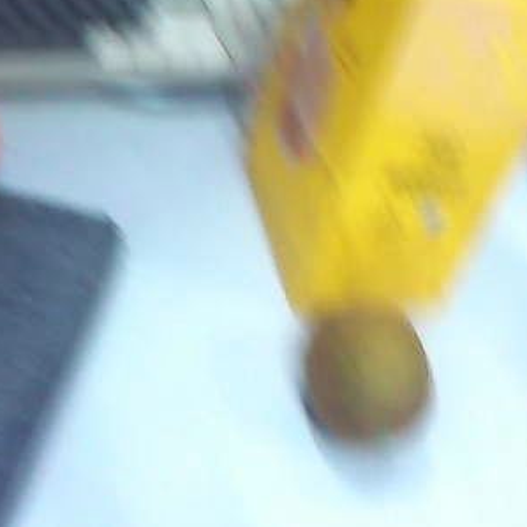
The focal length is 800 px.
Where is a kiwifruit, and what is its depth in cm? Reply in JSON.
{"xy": [367, 390], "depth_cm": 35.5}
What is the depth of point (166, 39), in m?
0.581
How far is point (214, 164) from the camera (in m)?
0.533
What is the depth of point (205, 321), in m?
0.420
